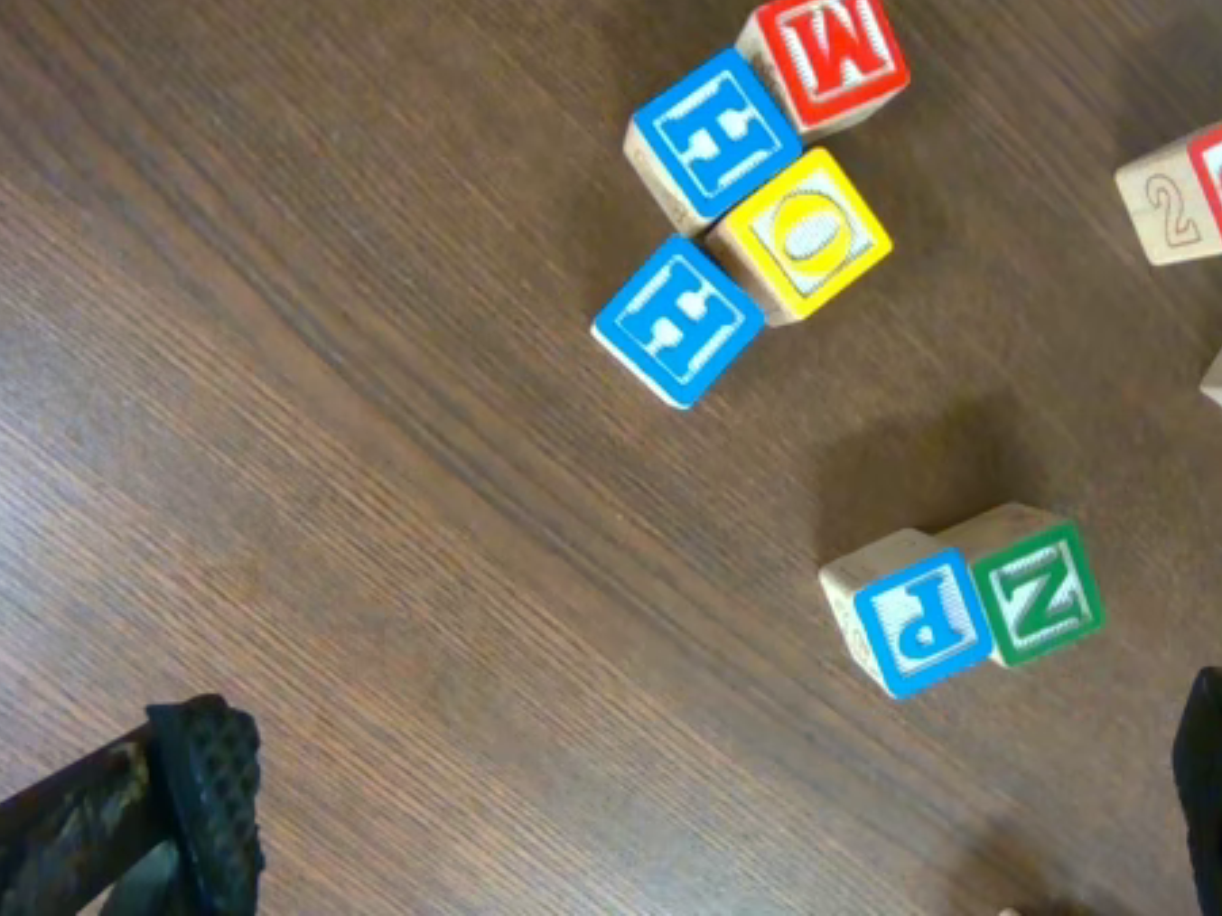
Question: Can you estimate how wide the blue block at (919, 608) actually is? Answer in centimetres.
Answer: roughly 2.9 centimetres

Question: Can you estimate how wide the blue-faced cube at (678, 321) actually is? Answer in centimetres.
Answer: roughly 3.0 centimetres

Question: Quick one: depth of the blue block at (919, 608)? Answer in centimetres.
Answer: roughly 21.7 centimetres

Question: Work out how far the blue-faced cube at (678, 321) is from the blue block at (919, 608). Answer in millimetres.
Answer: roughly 92 millimetres

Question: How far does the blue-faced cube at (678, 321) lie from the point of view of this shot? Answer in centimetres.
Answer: roughly 20.5 centimetres

